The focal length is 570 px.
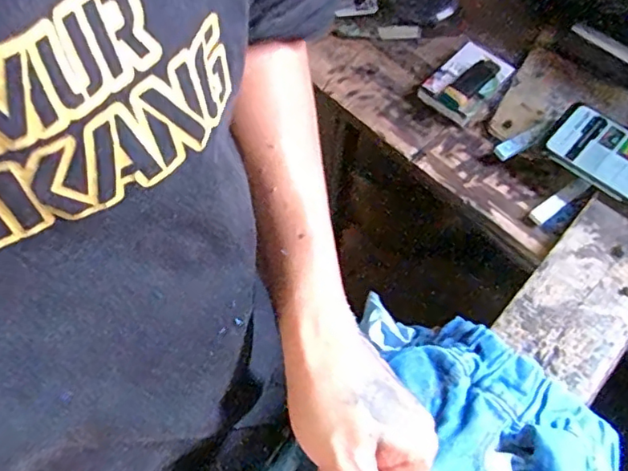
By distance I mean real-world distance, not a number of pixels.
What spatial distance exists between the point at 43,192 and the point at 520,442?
1.139 ft

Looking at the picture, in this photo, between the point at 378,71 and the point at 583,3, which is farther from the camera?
the point at 583,3

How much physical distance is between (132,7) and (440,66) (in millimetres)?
506

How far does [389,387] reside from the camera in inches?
12.65

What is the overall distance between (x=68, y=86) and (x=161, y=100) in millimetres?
37

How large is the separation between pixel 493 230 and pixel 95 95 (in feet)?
1.437

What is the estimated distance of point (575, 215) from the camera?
52.1cm

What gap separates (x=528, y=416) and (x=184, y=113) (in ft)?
1.072

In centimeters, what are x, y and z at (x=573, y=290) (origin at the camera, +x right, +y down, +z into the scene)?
(22.0, 4.6, 47.2)

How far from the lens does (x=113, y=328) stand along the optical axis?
24.2 centimetres

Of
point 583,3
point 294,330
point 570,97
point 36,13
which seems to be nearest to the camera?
point 36,13

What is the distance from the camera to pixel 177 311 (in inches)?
10.83

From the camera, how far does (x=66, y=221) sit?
0.663ft

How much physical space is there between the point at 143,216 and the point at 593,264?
403 mm

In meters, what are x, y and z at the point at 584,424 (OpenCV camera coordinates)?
(0.199, 0.139, 0.406)

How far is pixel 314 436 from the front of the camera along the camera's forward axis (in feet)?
1.011

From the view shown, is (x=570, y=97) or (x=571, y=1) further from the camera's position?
(x=571, y=1)

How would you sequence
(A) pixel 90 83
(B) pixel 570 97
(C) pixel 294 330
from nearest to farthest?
(A) pixel 90 83 → (C) pixel 294 330 → (B) pixel 570 97

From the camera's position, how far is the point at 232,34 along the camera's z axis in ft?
0.751

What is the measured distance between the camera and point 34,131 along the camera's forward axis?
0.531ft

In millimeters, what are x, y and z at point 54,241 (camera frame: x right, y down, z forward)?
(-90, 2, 203)

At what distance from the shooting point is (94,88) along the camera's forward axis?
17.1 cm

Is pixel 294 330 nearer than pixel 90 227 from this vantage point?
No
